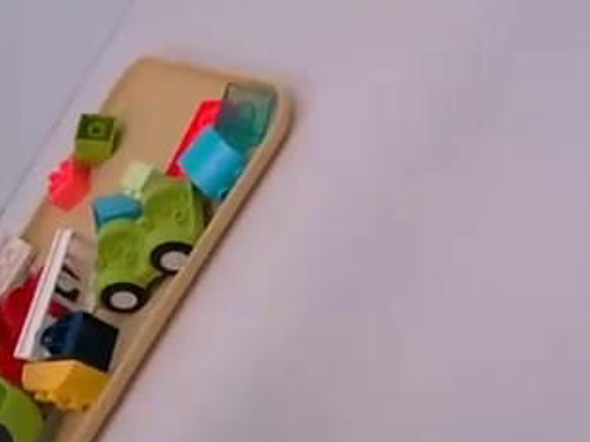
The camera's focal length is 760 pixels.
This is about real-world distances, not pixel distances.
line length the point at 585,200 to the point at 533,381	7.6 cm
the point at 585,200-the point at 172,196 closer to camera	the point at 585,200
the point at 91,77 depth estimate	76.8 cm
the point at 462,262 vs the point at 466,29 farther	the point at 466,29
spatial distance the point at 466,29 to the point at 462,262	14.0 cm
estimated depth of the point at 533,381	27.9 cm
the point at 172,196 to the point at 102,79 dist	31.3 cm
